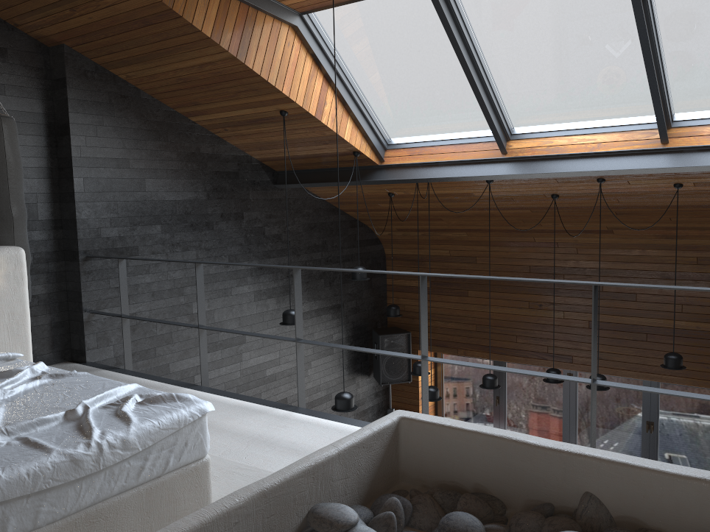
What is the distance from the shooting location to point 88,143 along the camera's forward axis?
5473mm

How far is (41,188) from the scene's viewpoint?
17.6 ft

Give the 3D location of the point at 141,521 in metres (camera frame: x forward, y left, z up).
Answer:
(2.08, 0.68, -0.81)

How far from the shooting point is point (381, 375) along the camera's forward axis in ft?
28.2

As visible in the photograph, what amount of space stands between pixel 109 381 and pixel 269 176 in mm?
4873

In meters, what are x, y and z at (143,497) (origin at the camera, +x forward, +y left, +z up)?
(2.09, 0.67, -0.74)

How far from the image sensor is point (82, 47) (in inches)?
207

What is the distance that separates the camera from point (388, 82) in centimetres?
588

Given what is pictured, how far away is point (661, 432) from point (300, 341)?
5.54 metres

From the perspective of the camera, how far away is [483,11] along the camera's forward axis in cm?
488

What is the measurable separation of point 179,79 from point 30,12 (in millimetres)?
1166

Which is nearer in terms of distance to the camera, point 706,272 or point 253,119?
point 253,119

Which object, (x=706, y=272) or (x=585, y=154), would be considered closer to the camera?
(x=585, y=154)

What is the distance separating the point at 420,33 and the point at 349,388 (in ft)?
16.0

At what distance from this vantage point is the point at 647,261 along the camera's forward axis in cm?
717

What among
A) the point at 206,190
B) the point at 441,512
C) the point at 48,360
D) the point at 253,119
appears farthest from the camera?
the point at 206,190

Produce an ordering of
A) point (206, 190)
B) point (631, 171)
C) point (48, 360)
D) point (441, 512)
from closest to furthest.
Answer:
point (441, 512)
point (631, 171)
point (48, 360)
point (206, 190)

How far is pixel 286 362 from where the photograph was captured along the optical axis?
7596mm

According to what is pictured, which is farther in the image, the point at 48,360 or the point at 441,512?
the point at 48,360

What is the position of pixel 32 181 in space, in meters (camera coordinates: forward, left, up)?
(5.31, 2.61, 0.69)

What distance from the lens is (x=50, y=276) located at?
17.9 feet

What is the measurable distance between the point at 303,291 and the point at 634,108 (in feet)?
13.7

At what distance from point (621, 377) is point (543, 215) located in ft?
7.99
